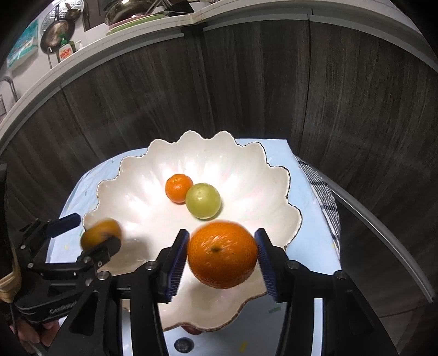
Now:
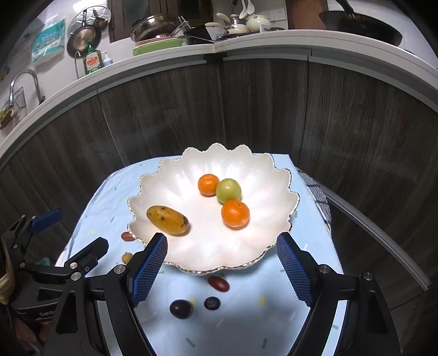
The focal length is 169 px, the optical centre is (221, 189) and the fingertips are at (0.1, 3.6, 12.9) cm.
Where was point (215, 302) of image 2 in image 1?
[186, 346]
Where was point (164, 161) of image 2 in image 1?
[125, 162]
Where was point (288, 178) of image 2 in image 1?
[286, 182]
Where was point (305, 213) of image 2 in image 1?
[310, 226]
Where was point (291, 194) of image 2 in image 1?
[289, 209]
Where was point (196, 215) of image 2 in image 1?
[166, 228]
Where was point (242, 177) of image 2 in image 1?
[224, 176]
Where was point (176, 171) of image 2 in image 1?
[142, 171]
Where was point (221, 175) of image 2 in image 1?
[196, 174]
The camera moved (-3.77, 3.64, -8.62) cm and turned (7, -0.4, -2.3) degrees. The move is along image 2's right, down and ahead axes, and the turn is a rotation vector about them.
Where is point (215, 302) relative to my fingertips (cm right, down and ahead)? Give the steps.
In image 1: (186, 346)
Lens distortion: too large to triangulate
Depth by eye ~ 18.7 cm
Right of the camera ~ -0.8 cm
Down from the camera ~ 15.0 cm
From the fingertips = (right, down, depth) - fingertips = (-0.8, 15.0, 18.7) - (0.1, 3.6, 12.9) = (-0.9, 11.4, 5.8) cm
Between the fingers? no
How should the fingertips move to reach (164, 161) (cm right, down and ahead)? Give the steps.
In image 1: (125, 162)
Lens distortion: too large to triangulate
Depth by eye ~ 34.5 cm
Right of the camera ~ -12.1 cm
Down from the camera ~ -5.8 cm
From the fingertips = (right, down, depth) - fingertips = (-12.1, -5.8, 34.5) - (0.1, 3.6, 12.9) = (-12.2, -9.4, 21.6) cm
Between the fingers? no
